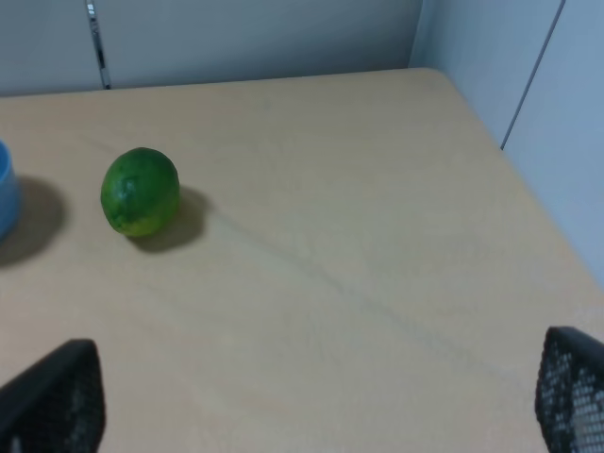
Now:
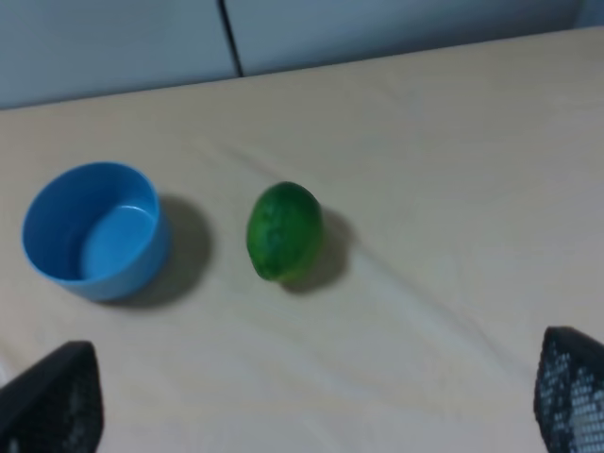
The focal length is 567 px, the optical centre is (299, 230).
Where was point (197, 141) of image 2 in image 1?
[59, 134]
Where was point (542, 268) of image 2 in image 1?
[377, 225]
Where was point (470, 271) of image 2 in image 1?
[316, 229]
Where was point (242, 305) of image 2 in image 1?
[93, 263]
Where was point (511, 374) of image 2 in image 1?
[353, 304]
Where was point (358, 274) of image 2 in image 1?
[213, 234]
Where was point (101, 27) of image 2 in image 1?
out of view
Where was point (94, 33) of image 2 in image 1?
out of view
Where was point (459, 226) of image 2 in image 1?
[306, 197]
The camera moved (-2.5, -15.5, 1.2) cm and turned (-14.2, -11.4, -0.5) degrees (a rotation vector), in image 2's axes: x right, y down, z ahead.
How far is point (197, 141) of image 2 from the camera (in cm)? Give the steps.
In image 1: (59, 134)
Lens distortion: small
Corrected for the turn = (59, 134) rotated by (14.2, 11.4, 0.5) degrees = (173, -11)
Disparity in y = -11 - 141 = -152 px
Pixels from centre = -11 - 230 = -241 px
Depth = (focal length · move down - pixels from centre · move ahead) / disparity = (567 · (-15.5) - (-241) · 1.2) / (-152) = (-8788.5 - (-289.2)) / (-152) = -8499.3 / (-152) = 55.9 cm
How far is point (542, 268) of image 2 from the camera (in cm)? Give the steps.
In image 1: (377, 225)
Lens distortion: small
Corrected for the turn = (377, 225) rotated by (14.2, 11.4, 0.5) degrees = (503, 78)
Disparity in y = 78 - 268 = -190 px
Pixels from centre = 78 - 230 = -152 px
Depth = (focal length · move down - pixels from centre · move ahead) / disparity = (567 · (-15.5) - (-152) · 1.2) / (-190) = (-8788.5 - (-182.4)) / (-190) = -8606.1 / (-190) = 45.3 cm
